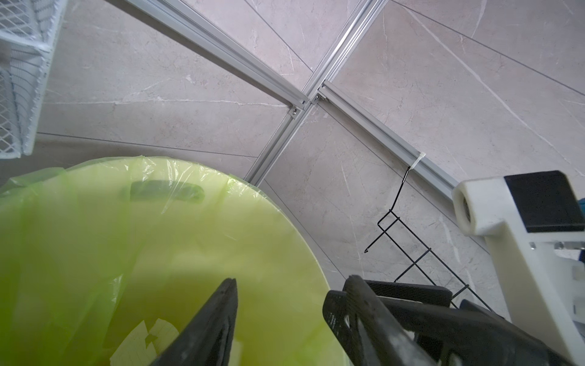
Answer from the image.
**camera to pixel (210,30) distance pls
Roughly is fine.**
27 cm

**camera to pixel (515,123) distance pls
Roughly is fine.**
35 cm

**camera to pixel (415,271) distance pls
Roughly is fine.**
42 cm

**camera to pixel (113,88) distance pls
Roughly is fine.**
25 cm

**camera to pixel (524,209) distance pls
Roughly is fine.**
10 cm

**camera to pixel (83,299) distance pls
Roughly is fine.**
18 cm

